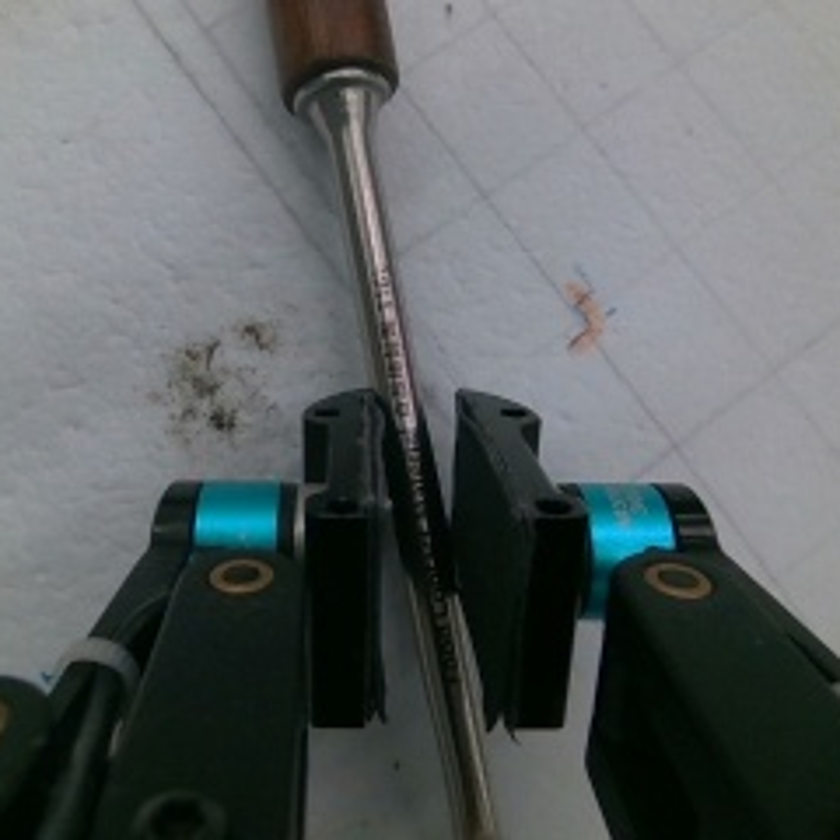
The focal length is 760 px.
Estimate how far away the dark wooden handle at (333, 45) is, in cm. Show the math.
True span ~ 1.6 cm
Edge pixels: (278, 54), (389, 36)
Span in the image = sqrt((389 - 278)**2 + (54 - 36)**2) = 112 px
Distance from the camera = focal length * true span / span in the image = 760 * 1.6 / 112 = 10.9 cm
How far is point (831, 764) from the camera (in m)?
0.05
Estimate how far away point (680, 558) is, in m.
0.07
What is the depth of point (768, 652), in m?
0.06
